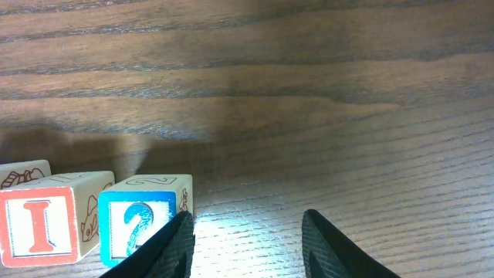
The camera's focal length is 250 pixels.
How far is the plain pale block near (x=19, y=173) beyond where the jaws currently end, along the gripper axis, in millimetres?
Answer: 17 millimetres
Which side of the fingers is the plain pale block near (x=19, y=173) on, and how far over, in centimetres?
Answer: 9.5 centimetres left
